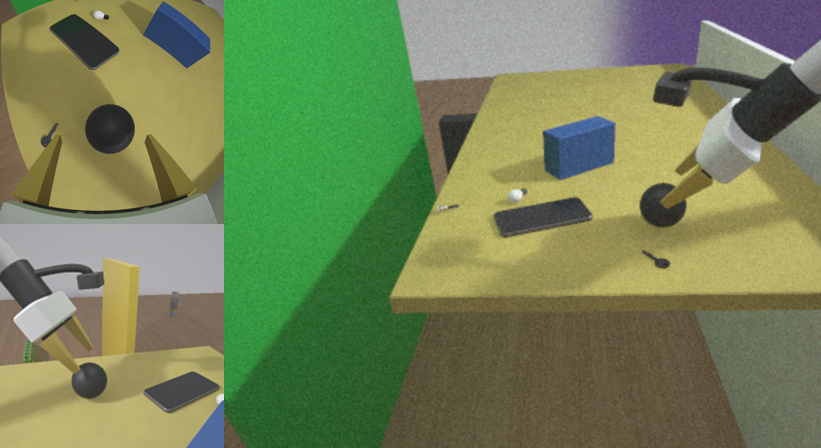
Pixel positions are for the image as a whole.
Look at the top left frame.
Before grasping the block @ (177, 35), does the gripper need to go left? Nope.
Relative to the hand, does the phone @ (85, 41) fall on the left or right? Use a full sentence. Aligning the TCP with the phone @ (85, 41) requires a shift to the left.
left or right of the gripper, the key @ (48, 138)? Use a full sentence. From the hand's current position, the key @ (48, 138) is to the left.
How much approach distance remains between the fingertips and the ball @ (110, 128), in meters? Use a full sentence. In the pointing direction, the distance still to close between the jaws and the ball @ (110, 128) is 0.01 meters.
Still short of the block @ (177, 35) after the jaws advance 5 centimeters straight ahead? Yep.
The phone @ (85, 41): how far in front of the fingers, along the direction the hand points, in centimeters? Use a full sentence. Only counting the approach direction, the phone @ (85, 41) is forward of the fingertip plane by 15 centimeters.
